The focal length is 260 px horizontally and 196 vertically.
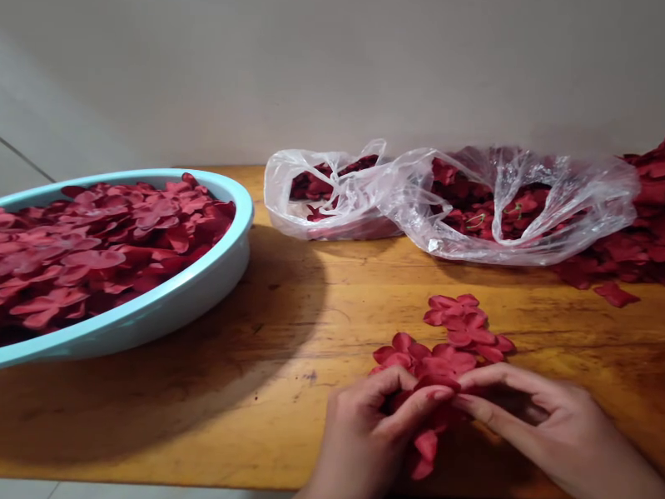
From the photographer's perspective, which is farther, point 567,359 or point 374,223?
point 374,223

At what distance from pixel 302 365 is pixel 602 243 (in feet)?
1.34

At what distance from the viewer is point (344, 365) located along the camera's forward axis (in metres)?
0.25

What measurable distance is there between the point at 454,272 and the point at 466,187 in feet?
0.66

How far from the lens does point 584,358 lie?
21.3 cm

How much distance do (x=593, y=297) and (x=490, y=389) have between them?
0.739 ft

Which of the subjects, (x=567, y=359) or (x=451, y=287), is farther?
(x=451, y=287)

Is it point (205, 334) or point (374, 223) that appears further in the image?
point (374, 223)

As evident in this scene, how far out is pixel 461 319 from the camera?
10.36 inches

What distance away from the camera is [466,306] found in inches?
10.94

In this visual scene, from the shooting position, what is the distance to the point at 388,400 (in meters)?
0.17

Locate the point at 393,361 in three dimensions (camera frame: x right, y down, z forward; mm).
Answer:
(60, 146, 242)

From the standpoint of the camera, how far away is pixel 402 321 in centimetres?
28.4

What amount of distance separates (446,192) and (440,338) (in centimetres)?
30.8

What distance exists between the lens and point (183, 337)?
315 mm

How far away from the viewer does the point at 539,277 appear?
300mm

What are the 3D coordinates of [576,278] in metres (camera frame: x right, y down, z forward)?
(0.311, 0.048, 0.286)

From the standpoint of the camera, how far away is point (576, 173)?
278 millimetres

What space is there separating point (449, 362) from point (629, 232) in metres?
0.33

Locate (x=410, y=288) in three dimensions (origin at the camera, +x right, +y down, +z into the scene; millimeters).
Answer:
(100, 65, 320)

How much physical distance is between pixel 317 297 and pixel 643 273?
40.8 cm
